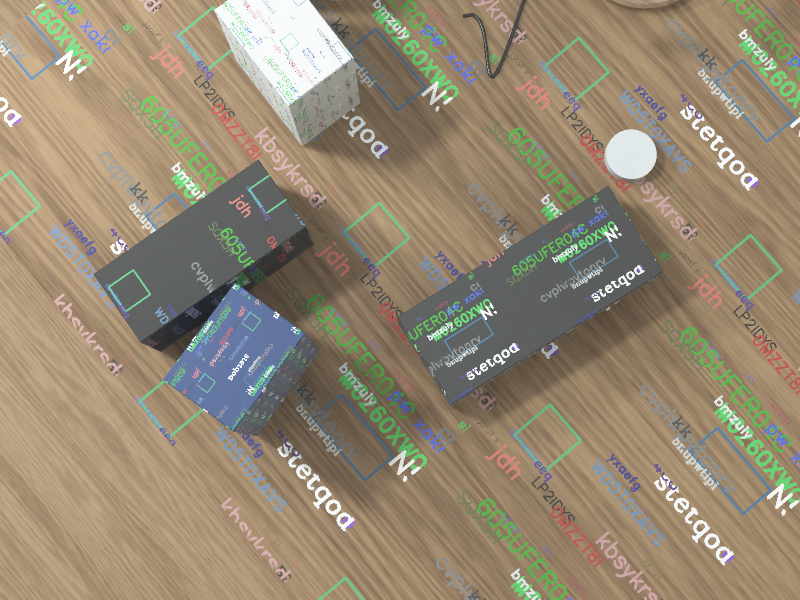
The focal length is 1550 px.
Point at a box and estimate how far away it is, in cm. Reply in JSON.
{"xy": [529, 295], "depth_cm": 125.2}
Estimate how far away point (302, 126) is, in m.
1.258
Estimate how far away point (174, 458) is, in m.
1.921
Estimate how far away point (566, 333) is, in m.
1.294
